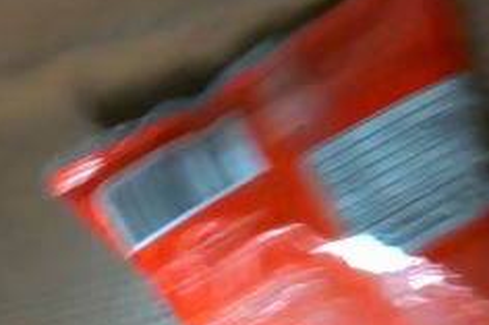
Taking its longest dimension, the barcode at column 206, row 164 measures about 4.3 cm.
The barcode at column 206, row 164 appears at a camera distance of 16.8 cm.
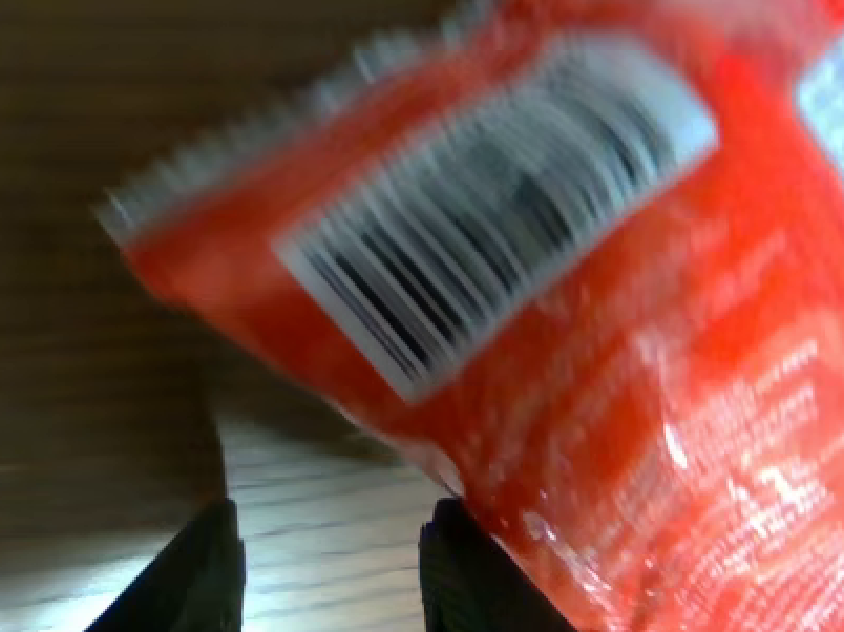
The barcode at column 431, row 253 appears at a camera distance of 6.8 cm.
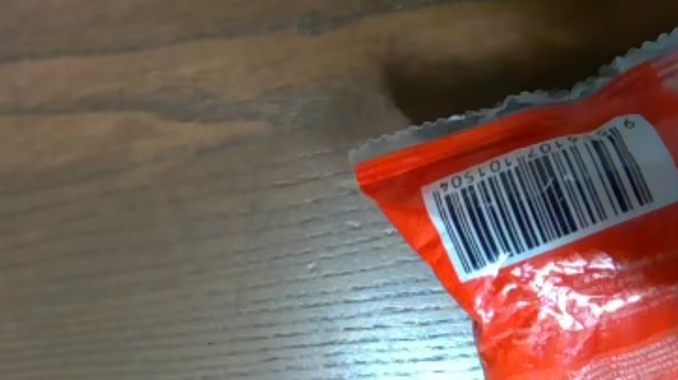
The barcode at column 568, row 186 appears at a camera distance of 11.3 cm.
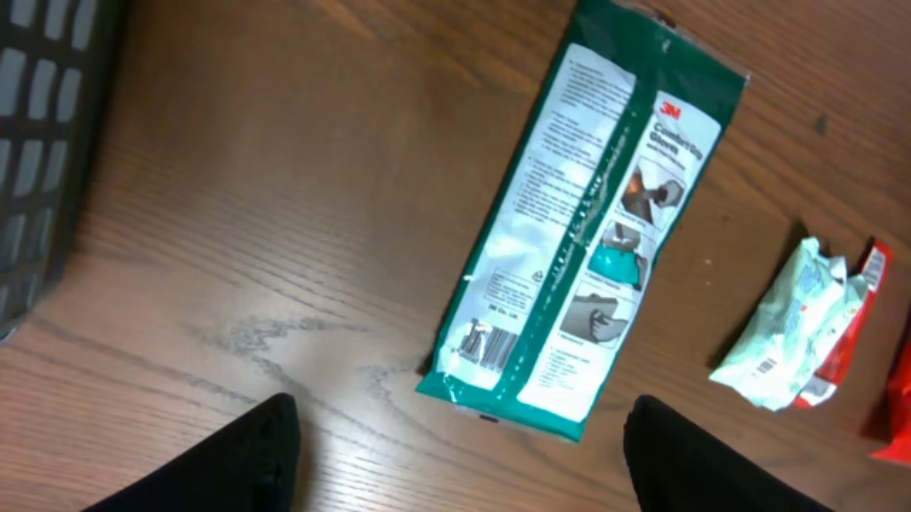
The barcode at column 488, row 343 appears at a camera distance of 32.6 cm.
